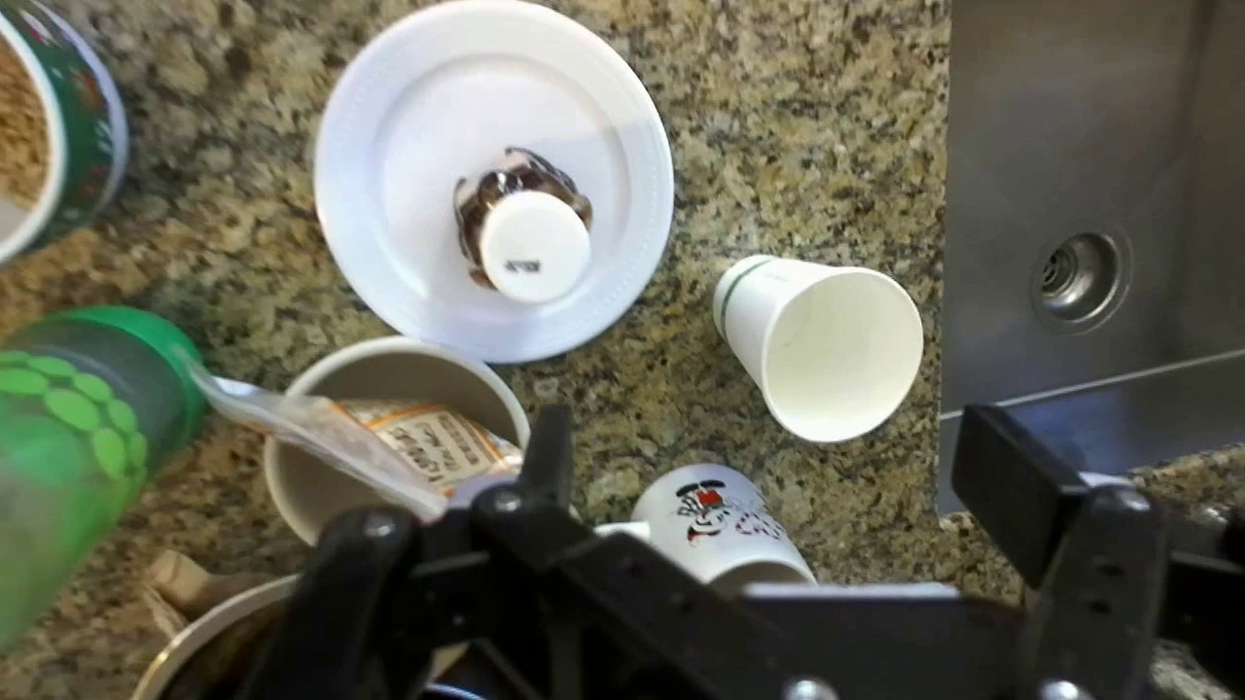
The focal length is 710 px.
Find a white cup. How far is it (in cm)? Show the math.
Pixel: (819, 322)
Edge pixels: (803, 438), (825, 265)
Apparent size = √((825 − 803)² + (438 − 265)²) = 174 px
True size ≈ 8.3 cm
Depth = focal length × true size / apparent size = 710 × 8.3 / 174 = 33.9 cm
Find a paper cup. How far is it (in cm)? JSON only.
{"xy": [84, 113], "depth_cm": 28.5}
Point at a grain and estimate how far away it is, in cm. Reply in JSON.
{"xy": [23, 129], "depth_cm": 33.0}
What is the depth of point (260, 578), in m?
0.431
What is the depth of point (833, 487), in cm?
50.4
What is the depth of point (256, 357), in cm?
39.1
